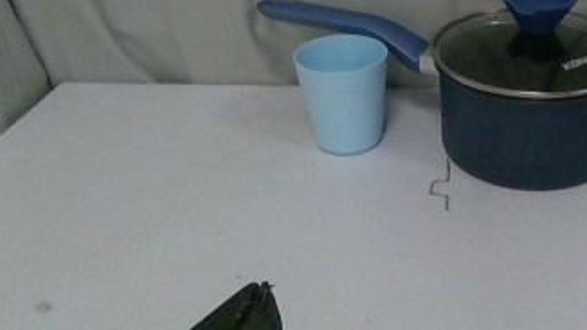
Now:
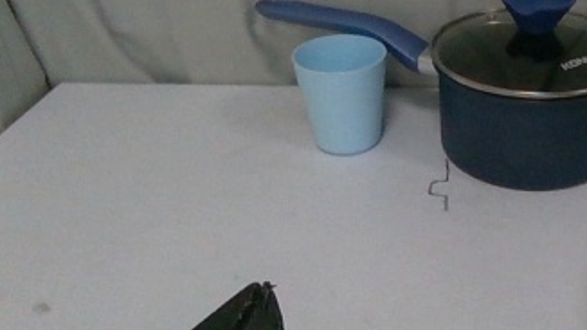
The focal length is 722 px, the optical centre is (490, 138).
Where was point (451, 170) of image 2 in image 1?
[452, 170]
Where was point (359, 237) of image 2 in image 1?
[360, 236]
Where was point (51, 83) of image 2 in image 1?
[52, 83]
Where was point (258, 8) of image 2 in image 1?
[259, 7]
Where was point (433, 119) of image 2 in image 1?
[434, 120]
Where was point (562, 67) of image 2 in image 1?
[563, 67]
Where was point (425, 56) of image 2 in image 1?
[427, 56]
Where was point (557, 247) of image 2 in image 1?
[558, 247]
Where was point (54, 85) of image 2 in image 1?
[56, 85]
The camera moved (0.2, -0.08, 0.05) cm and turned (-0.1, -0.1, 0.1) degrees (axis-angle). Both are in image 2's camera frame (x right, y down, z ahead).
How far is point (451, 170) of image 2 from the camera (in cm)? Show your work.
In image 1: (452, 170)
Lens distortion: small
Without the rotation = (452, 170) rotated by (0.1, 0.1, -0.1) degrees = (453, 169)
Parallax in x = 453 - 451 = 2 px, too small to triangulate
Depth by eye ≈ 59.9 cm
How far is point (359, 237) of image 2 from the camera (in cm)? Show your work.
In image 1: (360, 236)
Lens distortion: small
Without the rotation = (360, 236) rotated by (0.1, 0.1, -0.1) degrees = (362, 235)
Parallax in x = 362 - 359 = 3 px, too small to triangulate
Depth by eye ≈ 51.9 cm
